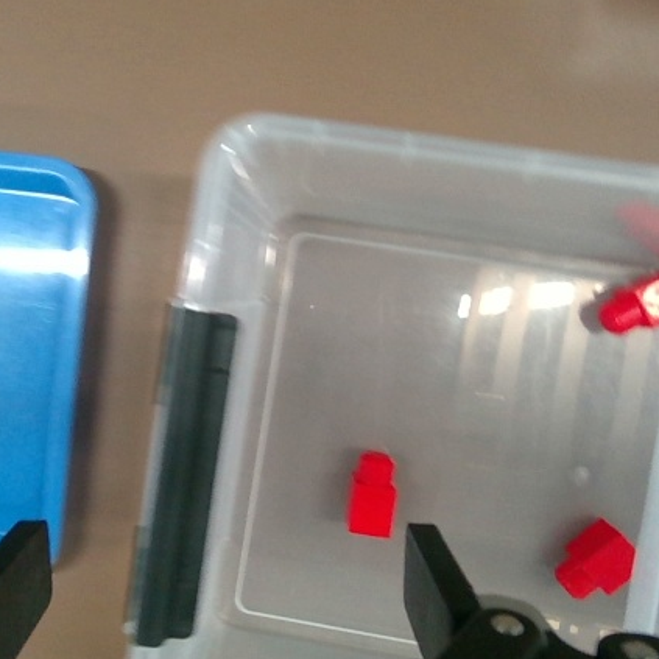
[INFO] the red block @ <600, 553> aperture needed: 5.7 cm.
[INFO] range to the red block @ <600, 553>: 43.1 cm.
